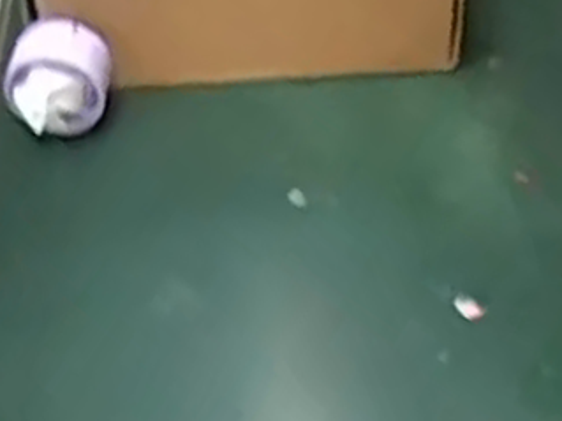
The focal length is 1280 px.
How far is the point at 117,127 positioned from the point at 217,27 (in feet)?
0.22

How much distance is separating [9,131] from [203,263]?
0.12 metres

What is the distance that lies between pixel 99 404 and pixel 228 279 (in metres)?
0.08

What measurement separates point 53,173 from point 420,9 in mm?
186

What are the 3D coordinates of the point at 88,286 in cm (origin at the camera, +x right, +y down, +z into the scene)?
(-8.2, 3.2, 54.7)

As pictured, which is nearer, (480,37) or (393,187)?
(393,187)

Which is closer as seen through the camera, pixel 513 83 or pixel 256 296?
pixel 256 296

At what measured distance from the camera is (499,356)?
1.692 feet

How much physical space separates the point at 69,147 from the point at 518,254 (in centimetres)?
20.6

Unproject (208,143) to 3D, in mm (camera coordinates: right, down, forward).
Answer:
(-33, -31, 585)

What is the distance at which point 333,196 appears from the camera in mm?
563

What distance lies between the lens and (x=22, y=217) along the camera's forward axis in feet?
1.85

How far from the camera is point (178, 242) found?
55.8 cm

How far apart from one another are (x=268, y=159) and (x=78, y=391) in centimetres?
13.5

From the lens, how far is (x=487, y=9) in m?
0.64

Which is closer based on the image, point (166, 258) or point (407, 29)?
point (166, 258)

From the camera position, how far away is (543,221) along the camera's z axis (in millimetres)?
553

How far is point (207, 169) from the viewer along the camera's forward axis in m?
0.58

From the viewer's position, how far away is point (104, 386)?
0.52 m

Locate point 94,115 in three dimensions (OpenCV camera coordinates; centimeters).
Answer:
(-8.6, -4.4, 58.4)

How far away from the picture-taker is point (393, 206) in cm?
56.1
